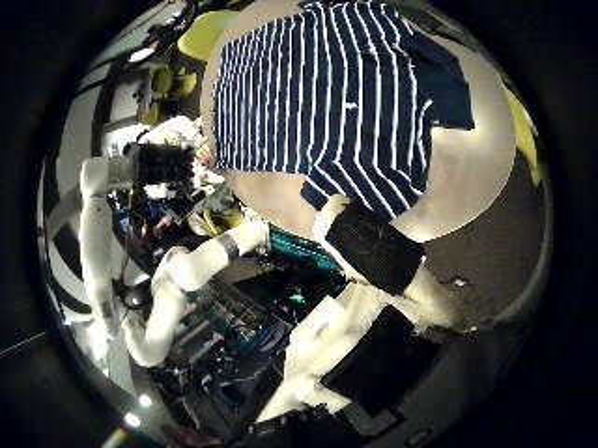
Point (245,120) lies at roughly 11.6 in from the camera.
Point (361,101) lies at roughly 6.5 in from the camera.
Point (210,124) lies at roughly 14.9 in from the camera.
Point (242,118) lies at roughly 11.7 in from the camera.
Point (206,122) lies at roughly 15.1 in from the camera.
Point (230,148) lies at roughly 14.0 in from the camera.
